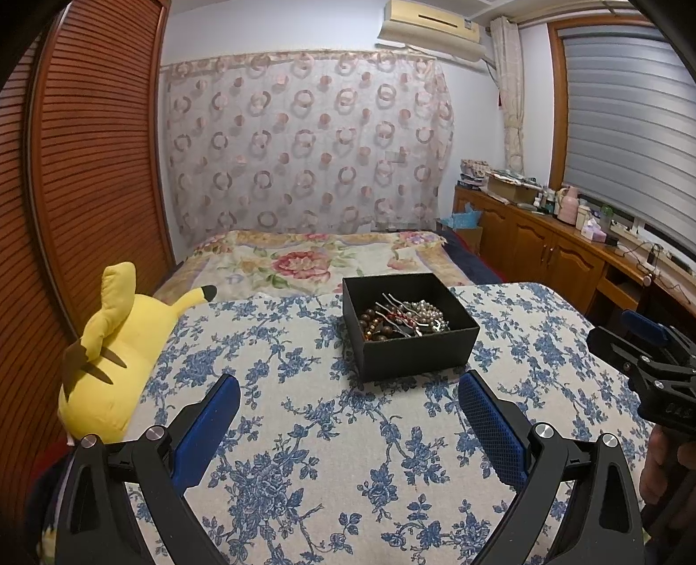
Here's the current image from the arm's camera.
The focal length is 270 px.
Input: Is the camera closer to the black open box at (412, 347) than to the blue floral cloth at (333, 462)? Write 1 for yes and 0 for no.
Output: 0
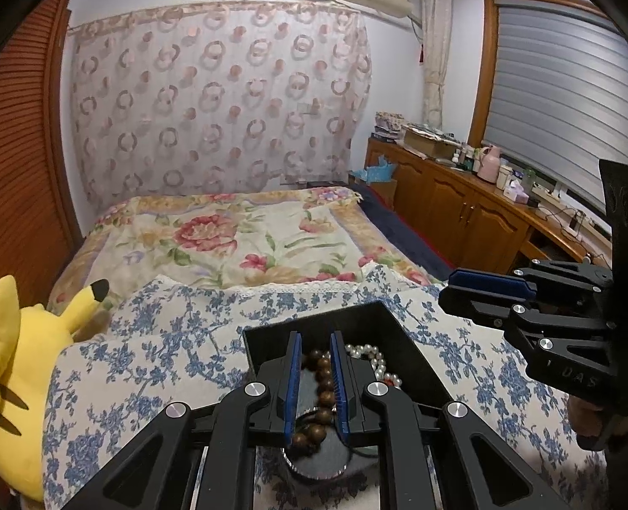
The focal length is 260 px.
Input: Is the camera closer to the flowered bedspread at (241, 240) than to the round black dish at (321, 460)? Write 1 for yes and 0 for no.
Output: 0
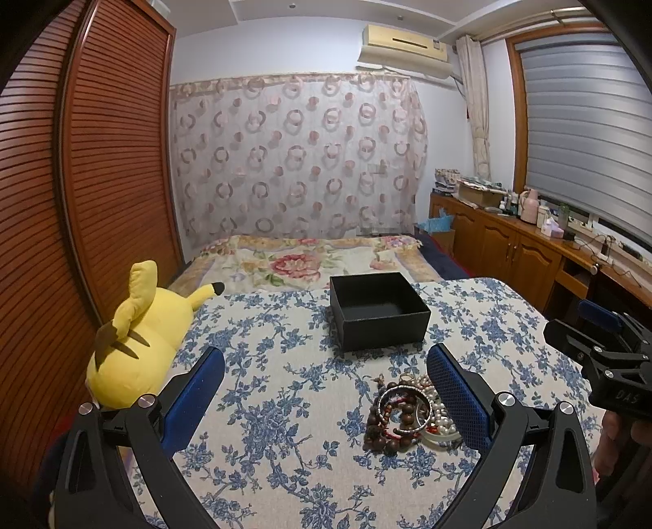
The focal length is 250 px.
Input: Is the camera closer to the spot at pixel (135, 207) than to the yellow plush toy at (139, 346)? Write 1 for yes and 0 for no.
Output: 0
